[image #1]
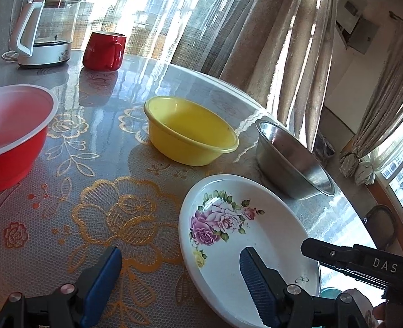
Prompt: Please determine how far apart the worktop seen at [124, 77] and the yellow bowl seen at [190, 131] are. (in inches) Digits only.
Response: 9.0

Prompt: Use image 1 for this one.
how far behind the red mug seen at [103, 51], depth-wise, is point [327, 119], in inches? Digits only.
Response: 66.4

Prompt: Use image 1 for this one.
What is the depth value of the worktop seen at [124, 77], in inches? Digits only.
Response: 14.6

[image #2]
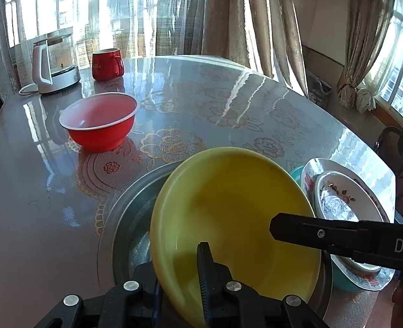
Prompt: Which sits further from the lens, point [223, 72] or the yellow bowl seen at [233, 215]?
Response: point [223, 72]

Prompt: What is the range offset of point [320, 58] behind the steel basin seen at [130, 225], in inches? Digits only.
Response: 66.6

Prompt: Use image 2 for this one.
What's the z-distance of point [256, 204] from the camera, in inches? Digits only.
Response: 5.6

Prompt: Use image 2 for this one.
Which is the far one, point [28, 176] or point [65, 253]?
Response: point [28, 176]

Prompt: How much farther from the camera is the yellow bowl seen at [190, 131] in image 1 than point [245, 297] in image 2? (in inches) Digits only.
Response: 8.1

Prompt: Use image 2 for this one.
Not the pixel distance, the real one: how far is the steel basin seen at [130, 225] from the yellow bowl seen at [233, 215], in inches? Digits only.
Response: 2.9

